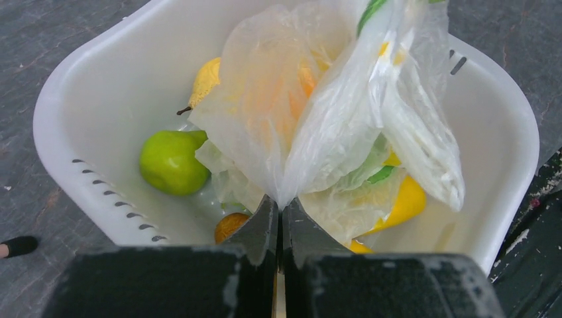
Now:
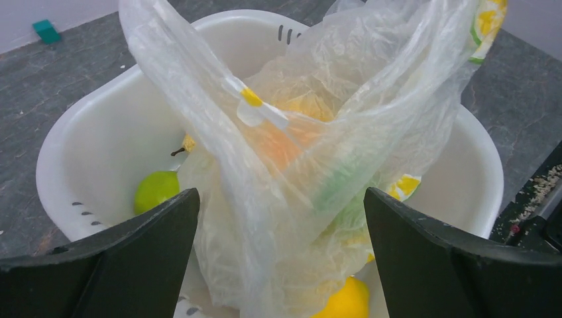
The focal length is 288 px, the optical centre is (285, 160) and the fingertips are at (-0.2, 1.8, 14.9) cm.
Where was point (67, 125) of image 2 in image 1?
[63, 77]
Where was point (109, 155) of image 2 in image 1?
[110, 112]
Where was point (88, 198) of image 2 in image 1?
[89, 155]
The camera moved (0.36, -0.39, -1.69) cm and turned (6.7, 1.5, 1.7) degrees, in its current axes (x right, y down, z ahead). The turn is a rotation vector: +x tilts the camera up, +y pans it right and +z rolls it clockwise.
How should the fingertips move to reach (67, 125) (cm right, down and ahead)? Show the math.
In image 1: (63, 77)
Lens distortion: small
Without the rotation = (63, 77) rotated by (-6.7, -1.5, -1.7) degrees = (55, 118)
Shift in x = 55 - 67 = -12 px
Pixels from centre = 55 - 285 = -230 px
Depth = (focal length * move right - pixels from centre * move ahead) / shift = (288 * 0.36 - (-230) * (-1.69)) / (-12) = (103.68 - 388.7) / (-12) = -285.02 / (-12) = 23.8 cm
Right of the camera: about -18.3 cm
Down from the camera: about -2.9 cm
From the fingertips = (right, down, depth) - fingertips = (-18.3, -2.9, 23.8) - (-0.2, 1.8, 14.9) = (-18.1, -4.7, 8.9) cm
Would closing now pinch that exact spot? no
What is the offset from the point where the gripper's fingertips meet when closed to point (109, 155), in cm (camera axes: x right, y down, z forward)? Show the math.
In image 1: (110, 112)
Lens distortion: small
Without the rotation = (110, 112) rotated by (-6.7, -1.5, -1.7) degrees = (101, 151)
Shift in x = 101 - 109 = -8 px, too small to triangulate
Estimated depth: about 28.0 cm
Right of the camera: about -17.4 cm
Down from the camera: about -0.5 cm
From the fingertips = (right, down, depth) - fingertips = (-17.4, -0.5, 28.0) - (-0.2, 1.8, 14.9) = (-17.2, -2.3, 13.1) cm
Would closing now pinch that exact spot? no
